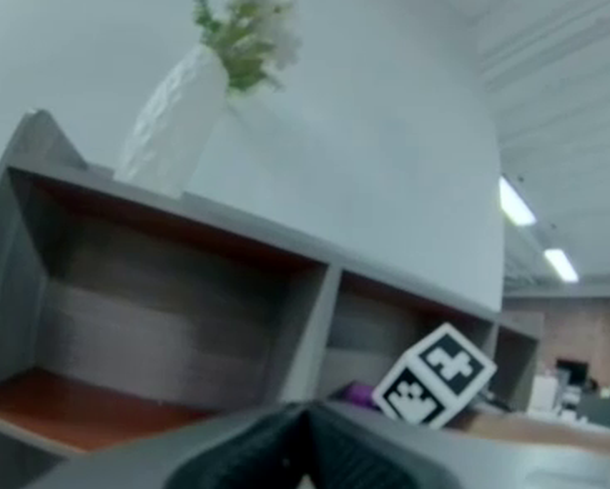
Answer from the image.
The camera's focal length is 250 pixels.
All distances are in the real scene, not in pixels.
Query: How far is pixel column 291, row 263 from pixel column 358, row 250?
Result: 0.181 meters
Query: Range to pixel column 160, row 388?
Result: 0.251 meters
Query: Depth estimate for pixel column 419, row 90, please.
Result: 0.597 meters
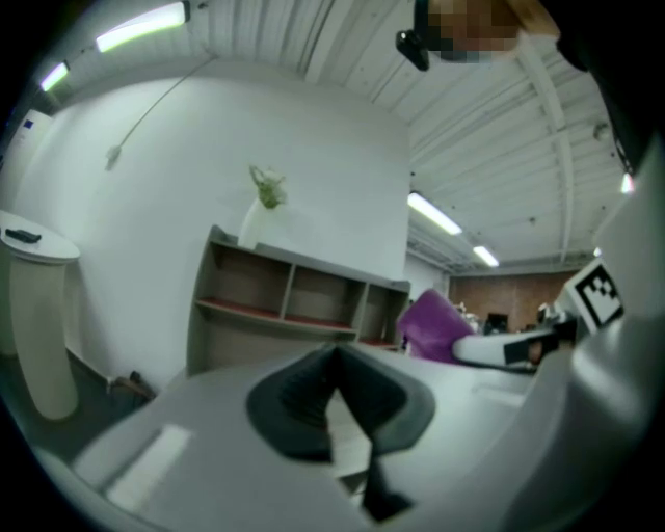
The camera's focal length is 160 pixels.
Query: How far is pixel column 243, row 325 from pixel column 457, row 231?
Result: 2.874 meters
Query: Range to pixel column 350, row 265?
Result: 0.779 meters
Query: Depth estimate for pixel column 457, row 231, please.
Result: 2.063 meters
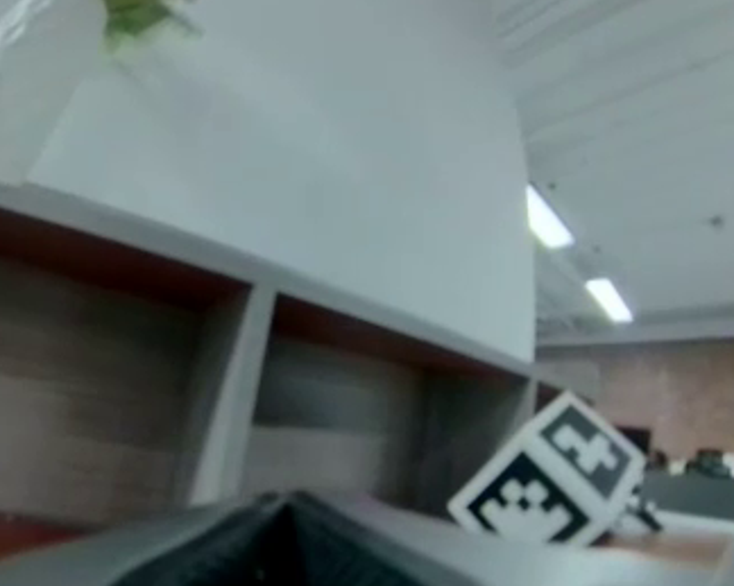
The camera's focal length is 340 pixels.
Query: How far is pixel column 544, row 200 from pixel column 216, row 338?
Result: 2.271 meters
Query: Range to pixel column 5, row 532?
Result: 0.115 meters
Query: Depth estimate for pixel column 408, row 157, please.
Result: 0.515 meters
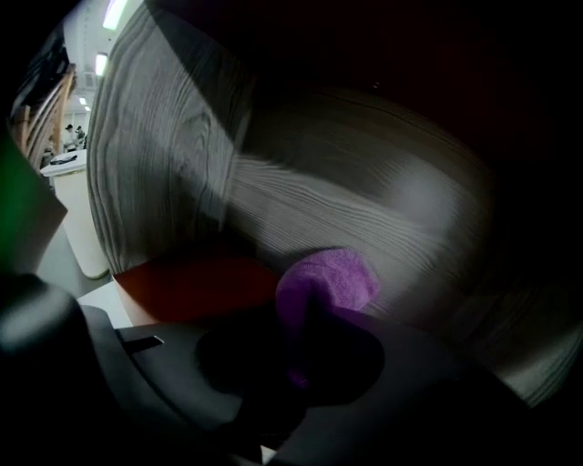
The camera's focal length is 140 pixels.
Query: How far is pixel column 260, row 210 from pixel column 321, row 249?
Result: 0.078 meters
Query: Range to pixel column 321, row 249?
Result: 0.132 meters
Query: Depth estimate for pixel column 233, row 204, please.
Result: 0.167 meters
